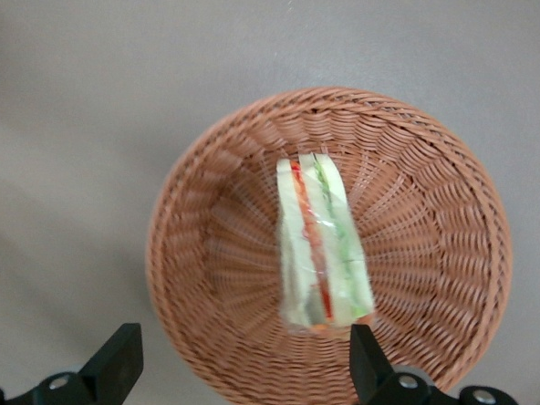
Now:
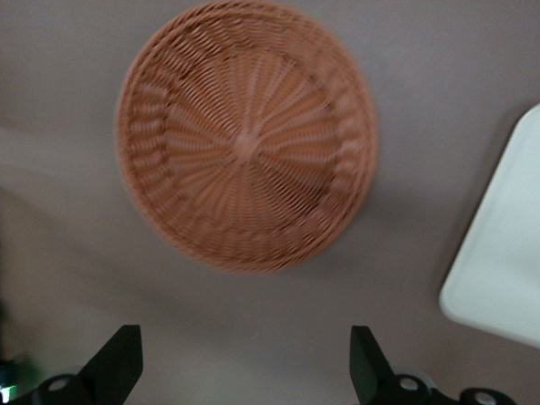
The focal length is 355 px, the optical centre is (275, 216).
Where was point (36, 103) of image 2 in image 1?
[47, 102]
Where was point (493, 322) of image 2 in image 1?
out of view
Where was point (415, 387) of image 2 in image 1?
on the gripper
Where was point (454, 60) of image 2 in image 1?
out of view
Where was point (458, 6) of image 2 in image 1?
out of view
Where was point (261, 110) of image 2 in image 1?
hidden
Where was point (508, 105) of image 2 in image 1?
out of view
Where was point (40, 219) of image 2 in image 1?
out of view
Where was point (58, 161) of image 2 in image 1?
[50, 184]
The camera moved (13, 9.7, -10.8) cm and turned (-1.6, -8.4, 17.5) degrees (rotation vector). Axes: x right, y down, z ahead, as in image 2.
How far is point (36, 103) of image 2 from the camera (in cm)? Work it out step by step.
Same point in image 1: (47, 102)
Lens distortion: small
With the camera's turn undone = (47, 102) rotated by (1.6, 8.4, -17.5) degrees = (90, 162)
Disparity in y = 162 - 103 = 59 px
Pixels from centre = 162 - 216 = -54 px
Depth = (focal length * move down - pixels from centre * move ahead) / disparity = (355 * 9.7 - (-54) * (-10.8)) / 59 = (3443.5 - 583.2) / 59 = 2860.3 / 59 = 48.5 cm
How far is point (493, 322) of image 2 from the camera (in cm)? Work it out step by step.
Same point in image 1: out of view, so can't triangulate
Depth: about 43.4 cm
